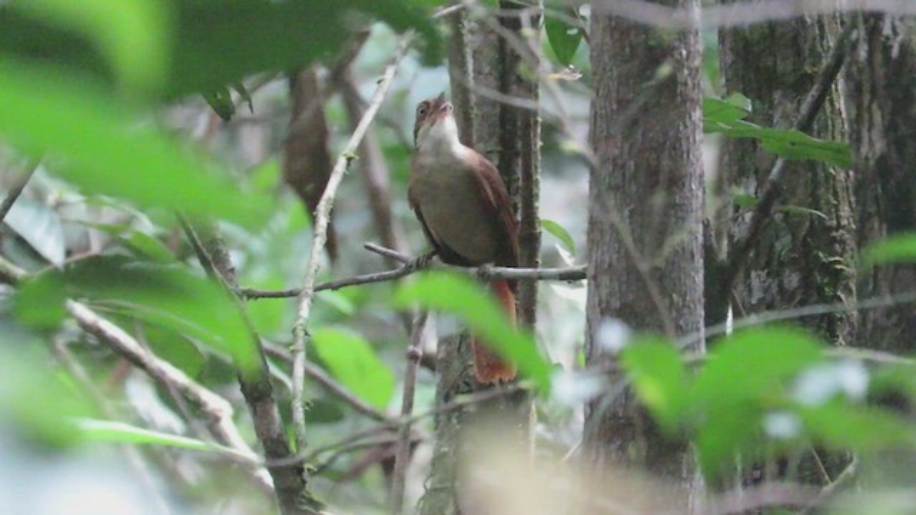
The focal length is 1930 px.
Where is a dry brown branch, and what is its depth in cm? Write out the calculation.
Position in the image: (321, 243)
Edge pixels: (301, 449), (404, 37)
Size in the image = sqrt((404 - 301)^2 + (449 - 37)^2) = 425 px
Actual size ≈ 27.0 cm
Depth = focal length * actual size / size in the image = 1930 * 27.0 / 425 = 122.6 cm
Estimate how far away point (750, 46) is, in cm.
135.8
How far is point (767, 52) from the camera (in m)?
1.352
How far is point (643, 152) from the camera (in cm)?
105.1
